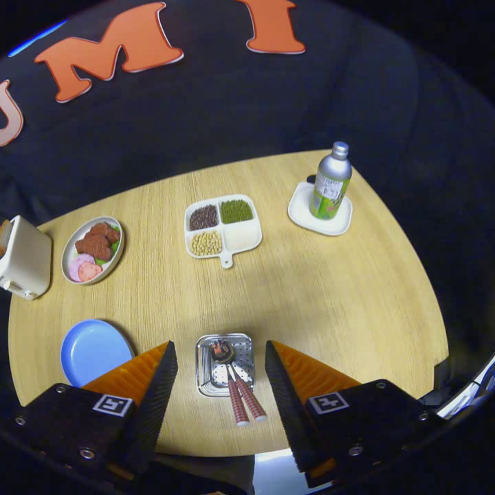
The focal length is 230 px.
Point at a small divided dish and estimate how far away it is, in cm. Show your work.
Position in the image: (240, 234)
Edge pixels: (185, 240), (259, 225)
Apparent size = √((259 − 185)² + (240 − 225)²) = 76 px
True size ≈ 15.7 cm
Distance = focal length × true size / apparent size = 230 × 15.7 / 76 = 47.5 cm
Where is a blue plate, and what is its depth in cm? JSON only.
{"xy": [96, 349], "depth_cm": 37.2}
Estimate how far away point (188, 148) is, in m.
0.587
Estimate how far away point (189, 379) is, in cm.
32.4
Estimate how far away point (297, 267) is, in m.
0.395
